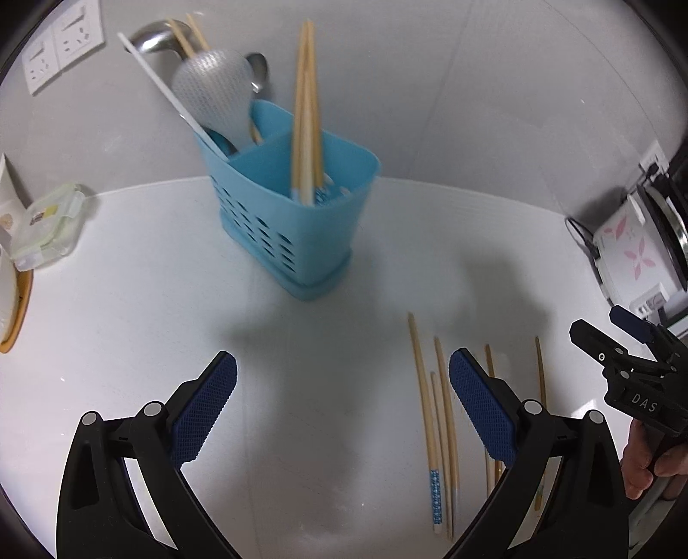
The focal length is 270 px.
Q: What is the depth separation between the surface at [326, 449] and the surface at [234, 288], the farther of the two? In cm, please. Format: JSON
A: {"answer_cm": 5.8}
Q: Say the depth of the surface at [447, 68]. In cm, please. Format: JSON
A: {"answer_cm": 20.2}
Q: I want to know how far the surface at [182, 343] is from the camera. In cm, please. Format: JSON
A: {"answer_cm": 22.2}
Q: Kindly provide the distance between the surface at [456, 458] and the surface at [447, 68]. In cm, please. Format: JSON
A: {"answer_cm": 41.2}
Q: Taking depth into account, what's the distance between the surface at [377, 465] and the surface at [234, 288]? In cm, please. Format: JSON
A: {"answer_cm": 22.2}
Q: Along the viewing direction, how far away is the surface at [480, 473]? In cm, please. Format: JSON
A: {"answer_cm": 19.5}
